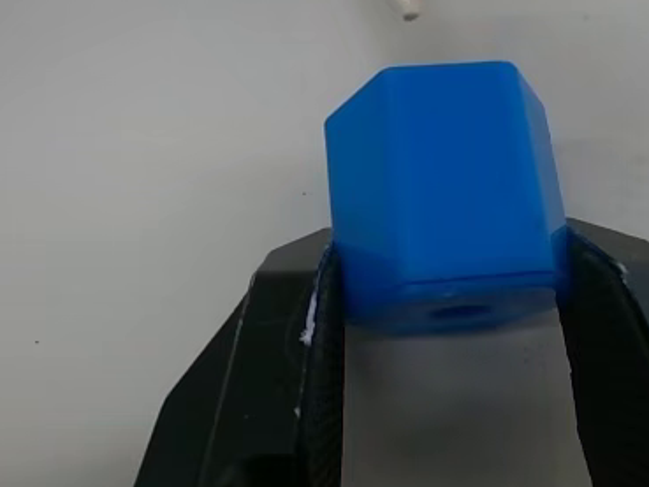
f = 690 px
Check if the point at (644, 310) is closer to camera than the point at (628, 2).
A. No B. Yes
=> B
Check if the point at (269, 348) is closer to camera than the point at (368, 415).
A. No B. Yes
=> B
Any idea how far the blue block at (445, 192) is from the point at (500, 76)?
A. 1.8 cm B. 9.2 cm C. 5.3 cm D. 3.1 cm
=> A
For this image, determine the depth of the blue block at (445, 192).
A. 5.4 cm B. 3.7 cm C. 2.5 cm D. 7.8 cm
=> D
Between the point at (368, 415) and the point at (628, 2), how far is it?
A. 3.7 cm B. 5.5 cm C. 8.3 cm D. 2.4 cm
=> C
The point at (287, 275) is how far from the camera?
A. 16.7 cm B. 8.0 cm C. 1.8 cm D. 3.8 cm
=> B
